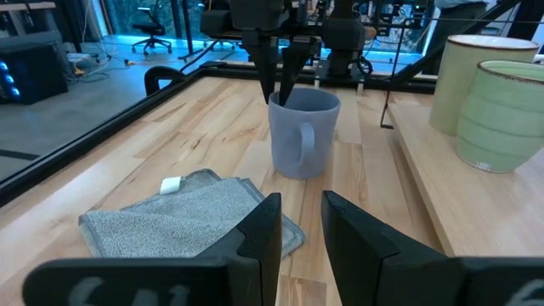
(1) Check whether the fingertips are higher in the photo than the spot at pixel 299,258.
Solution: yes
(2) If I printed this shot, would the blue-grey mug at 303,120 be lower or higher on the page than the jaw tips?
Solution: higher
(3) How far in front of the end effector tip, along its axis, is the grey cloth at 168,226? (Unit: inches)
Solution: 4.7 in
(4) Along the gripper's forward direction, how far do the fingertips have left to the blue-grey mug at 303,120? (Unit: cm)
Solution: 20.1 cm
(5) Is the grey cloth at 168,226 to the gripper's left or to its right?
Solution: left
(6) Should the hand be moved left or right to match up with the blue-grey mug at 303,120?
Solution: right
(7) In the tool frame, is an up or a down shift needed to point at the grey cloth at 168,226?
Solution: down
